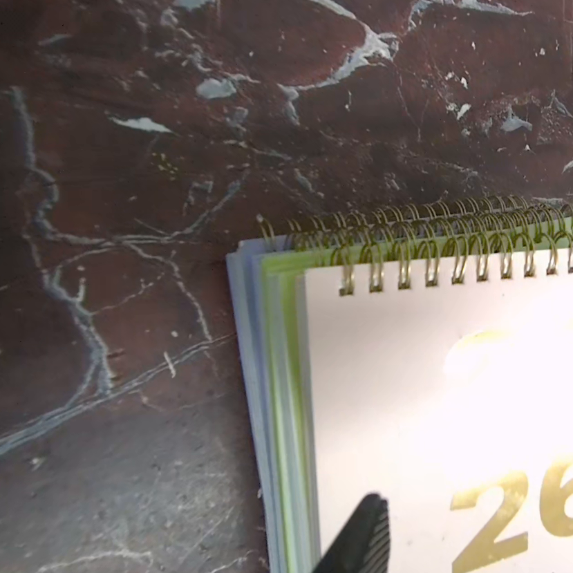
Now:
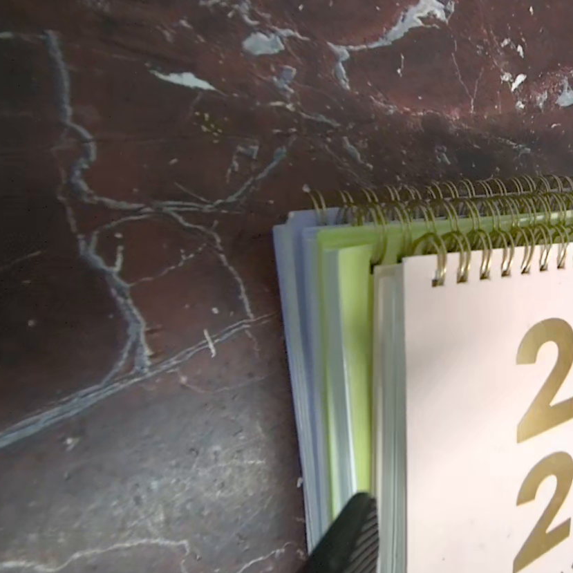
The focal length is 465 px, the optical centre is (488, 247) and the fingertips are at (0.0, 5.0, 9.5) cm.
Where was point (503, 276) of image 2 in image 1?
[433, 290]
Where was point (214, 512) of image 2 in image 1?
[177, 523]
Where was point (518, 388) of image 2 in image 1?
[447, 390]
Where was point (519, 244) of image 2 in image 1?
[449, 261]
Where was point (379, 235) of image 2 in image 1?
[320, 258]
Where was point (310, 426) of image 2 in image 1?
[264, 438]
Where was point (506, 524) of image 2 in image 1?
[439, 527]
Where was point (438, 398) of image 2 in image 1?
[358, 400]
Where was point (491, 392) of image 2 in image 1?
[415, 393]
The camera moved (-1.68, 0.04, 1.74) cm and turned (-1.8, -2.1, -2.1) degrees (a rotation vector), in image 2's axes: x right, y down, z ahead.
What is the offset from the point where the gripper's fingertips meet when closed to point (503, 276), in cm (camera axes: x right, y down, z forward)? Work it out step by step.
In image 1: (433, 290)
Lens distortion: small
With the camera's turn undone = (433, 290) rotated by (1.8, 2.1, 2.1) degrees = (449, 273)
Disparity in x = 449 − 503 = -54 px
Pixels from centre = 449 − 488 = -39 px
Depth = (focal length × move right − pixels from centre × move ahead) / disparity = (465 × (-1.68) − (-39) × 1.74) / (-54) = (-781.2 − (-67.86)) / (-54) = -713.34 / (-54) = 13.2 cm
Right of the camera = (x − centre x) × depth / focal length = (503 − 488) × 13.2 / 465 = 0.4 cm
Down from the camera = (y − centre y) × depth / focal length = (276 − 247) × 13.2 / 465 = 0.8 cm
Offset = (right, down, depth) − fingertips = (0.4, 0.8, 13.2) − (0.0, 5.0, 9.5) = (0.4, -4.2, 3.7) cm
Is that point where the fingertips would close? no
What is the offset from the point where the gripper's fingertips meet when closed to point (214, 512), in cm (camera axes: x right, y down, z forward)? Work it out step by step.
In image 1: (177, 523)
Lens distortion: small
With the camera's turn undone = (177, 523) rotated by (1.8, 2.1, 2.1) degrees = (197, 487)
Disparity in y = 487 − 512 = -25 px
Pixels from centre = 487 − 247 = 240 px
Depth = (focal length × move down − pixels from centre × move ahead) / disparity = (465 × 0.04 − 240 × 1.74) / (-25) = (18.6 − 417.6) / (-25) = -399 / (-25) = 16.0 cm
Right of the camera ≈ -9.4 cm
Down from the camera ≈ 8.5 cm
Offset = (right, down, depth) − fingertips = (-9.4, 8.5, 16.0) − (0.0, 5.0, 9.5) = (-9.4, 3.5, 6.5) cm
Is that point where the fingertips would close? no
